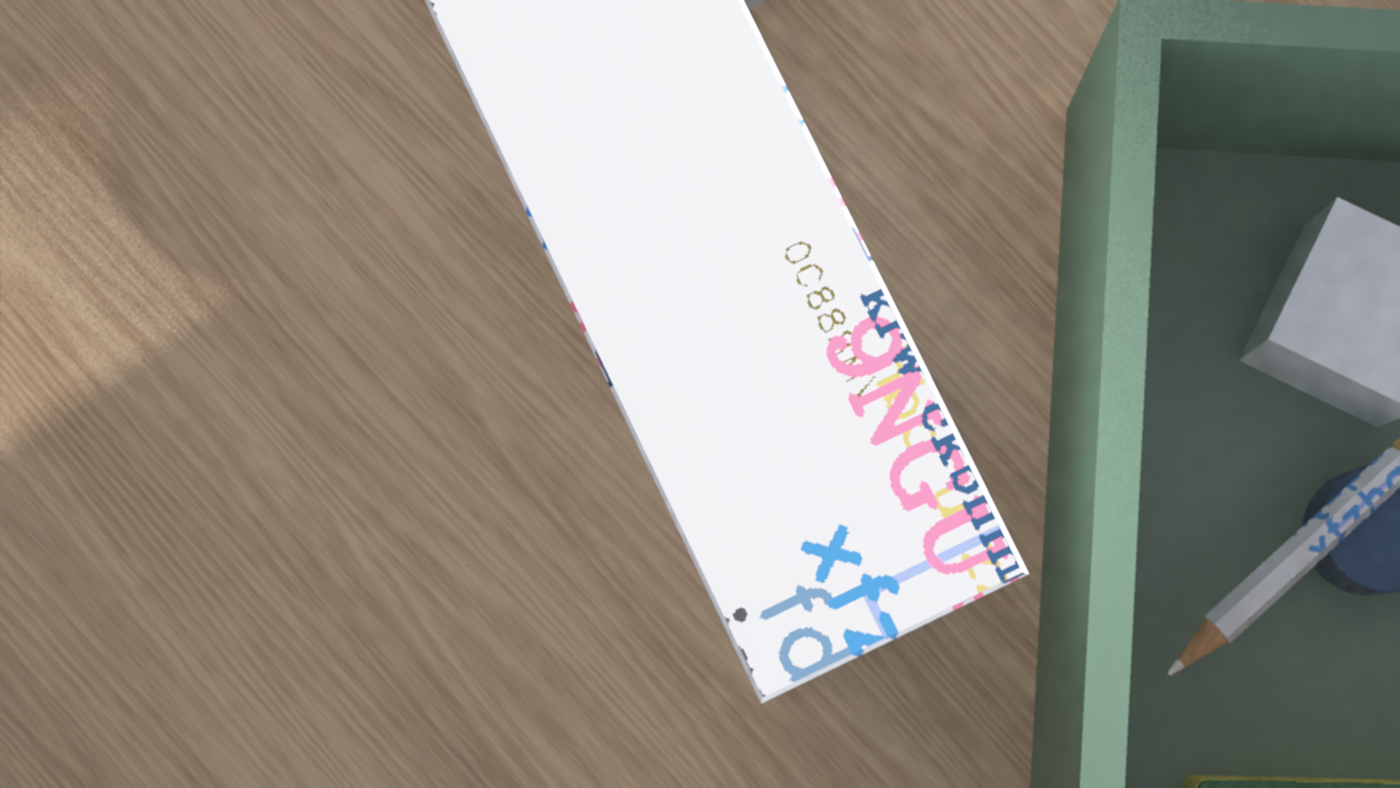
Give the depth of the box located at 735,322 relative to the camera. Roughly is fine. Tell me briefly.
It's 0.43 metres away.
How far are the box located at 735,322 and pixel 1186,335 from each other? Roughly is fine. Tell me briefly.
Just about 0.29 metres.
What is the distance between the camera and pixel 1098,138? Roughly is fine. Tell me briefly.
Depth: 0.60 metres.
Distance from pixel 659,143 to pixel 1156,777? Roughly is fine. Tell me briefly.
Estimated: 0.31 metres.
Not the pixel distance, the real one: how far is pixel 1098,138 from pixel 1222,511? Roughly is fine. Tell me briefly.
Approximately 0.13 metres.
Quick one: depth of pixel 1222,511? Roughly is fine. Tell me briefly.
0.68 metres, roughly.
